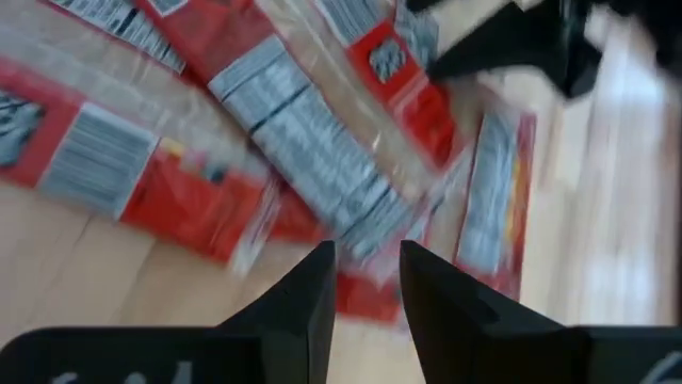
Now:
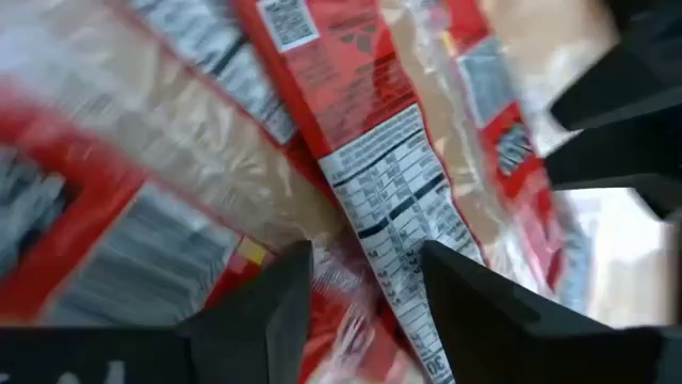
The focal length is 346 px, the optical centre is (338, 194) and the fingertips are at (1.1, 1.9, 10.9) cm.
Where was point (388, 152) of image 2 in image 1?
[258, 71]
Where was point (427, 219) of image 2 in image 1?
[303, 116]
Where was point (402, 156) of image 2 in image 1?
[271, 73]
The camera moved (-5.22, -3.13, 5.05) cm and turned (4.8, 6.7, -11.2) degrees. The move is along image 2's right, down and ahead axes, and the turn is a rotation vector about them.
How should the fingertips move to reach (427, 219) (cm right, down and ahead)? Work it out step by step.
Same point in image 1: (303, 116)
Lens distortion: small
With the camera's turn undone = (303, 116) rotated by (-4.8, -6.7, 11.2) degrees = (276, 136)
Disparity in x = 276 - 427 = -151 px
Pixels from centre = 276 - 338 = -62 px
Depth = (focal length * move right - pixels from centre * move ahead) / disparity = (346 * (-5.22) - (-62) * 5.05) / (-151) = (-1806.12 - (-313.1)) / (-151) = -1493.02 / (-151) = 9.9 cm
Right of the camera = (x - centre x) * depth / focal length = (427 - 338) * 9.9 / 346 = 2.5 cm
Down from the camera = (y - centre y) * depth / focal length = (219 - 194) * 9.9 / 346 = 0.7 cm
From the fingertips = (right, down, depth) - fingertips = (2.5, 0.7, 9.9) - (1.1, 1.9, 10.9) = (1.4, -1.2, -1.0) cm
Is that point where the fingertips would close? maybe
